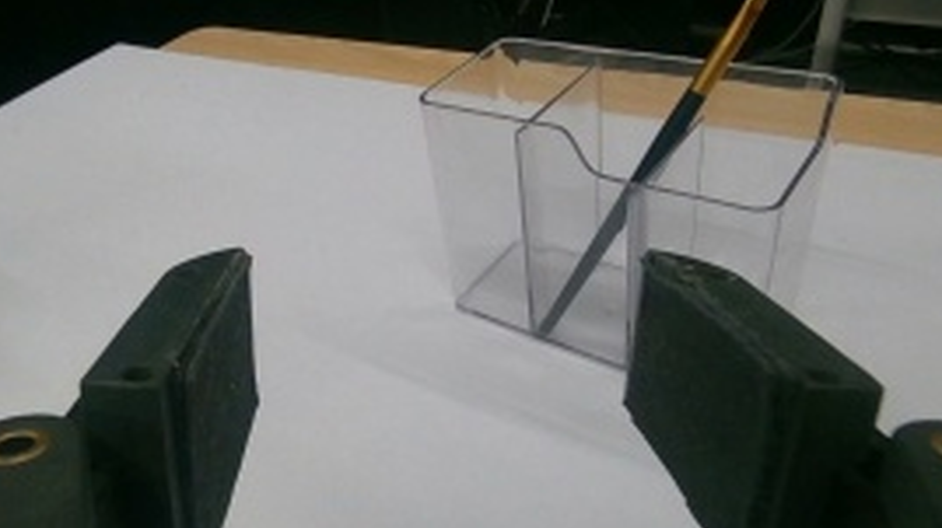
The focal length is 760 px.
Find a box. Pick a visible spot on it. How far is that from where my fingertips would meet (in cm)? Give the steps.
Where the fingertips would meet: pixel (443, 334), depth ≈ 11.2 cm
Box: pixel (541, 113), depth ≈ 26.5 cm
Forward = object depth - fingertip depth = 26.5 - 11.2 = 15.3 cm
Right of the fingertips ≈ 4.6 cm
Down from the fingertips ≈ -6.8 cm
Straight-line distance = √(forward² + right² + down²) = √(15.3² + 4.6² + (-6.8)²) = 17.4 cm
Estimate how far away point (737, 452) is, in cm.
8.0
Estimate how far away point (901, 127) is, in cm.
42.7
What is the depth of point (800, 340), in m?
0.080
